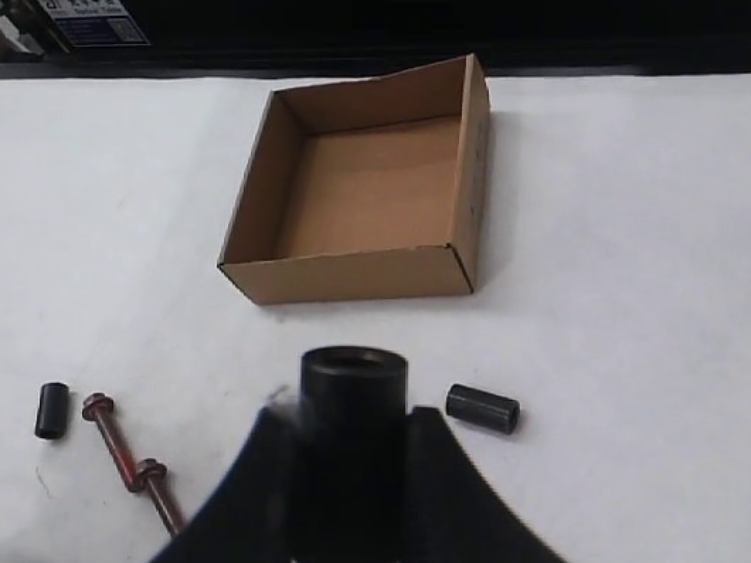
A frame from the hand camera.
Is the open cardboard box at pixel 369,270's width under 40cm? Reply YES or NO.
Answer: YES
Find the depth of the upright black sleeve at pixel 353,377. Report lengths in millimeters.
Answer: I'd say 104mm.
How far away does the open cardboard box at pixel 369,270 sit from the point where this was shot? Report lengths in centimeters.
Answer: Estimated at 38.9cm.
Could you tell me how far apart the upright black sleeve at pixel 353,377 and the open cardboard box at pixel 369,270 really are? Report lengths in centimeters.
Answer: Roughly 28.5cm.
